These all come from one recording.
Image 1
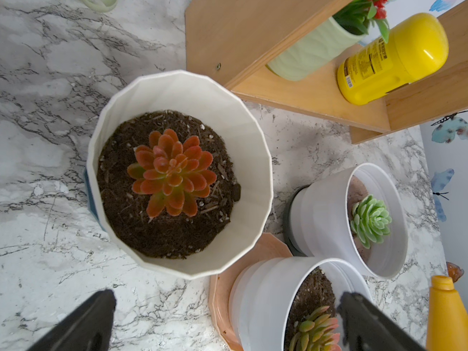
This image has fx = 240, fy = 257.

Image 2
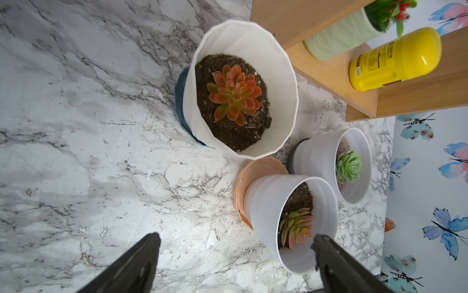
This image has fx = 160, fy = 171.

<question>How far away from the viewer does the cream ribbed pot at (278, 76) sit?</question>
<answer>The camera is 224 mm from the cream ribbed pot at (278, 76).</answer>
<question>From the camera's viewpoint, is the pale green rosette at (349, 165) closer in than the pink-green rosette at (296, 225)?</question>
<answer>No</answer>
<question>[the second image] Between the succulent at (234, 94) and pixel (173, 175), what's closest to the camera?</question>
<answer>Should be the succulent at (234, 94).</answer>
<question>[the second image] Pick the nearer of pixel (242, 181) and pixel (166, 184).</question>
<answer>The nearer one is pixel (166, 184).</answer>
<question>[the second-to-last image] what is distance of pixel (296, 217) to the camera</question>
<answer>It's 341 mm away.</answer>
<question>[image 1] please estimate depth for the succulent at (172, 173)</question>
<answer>Around 176 mm.</answer>
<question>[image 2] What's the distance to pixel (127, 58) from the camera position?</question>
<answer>About 228 mm from the camera.</answer>
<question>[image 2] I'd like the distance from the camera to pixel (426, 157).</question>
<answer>I'd say 633 mm.</answer>
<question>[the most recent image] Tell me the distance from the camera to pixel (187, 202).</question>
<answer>269 mm.</answer>
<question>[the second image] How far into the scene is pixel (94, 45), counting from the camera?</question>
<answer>The depth is 211 mm.</answer>
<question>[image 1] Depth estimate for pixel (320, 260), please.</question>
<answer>That's 230 mm.</answer>
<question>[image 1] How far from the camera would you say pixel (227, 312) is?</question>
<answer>The camera is 293 mm from pixel (227, 312).</answer>
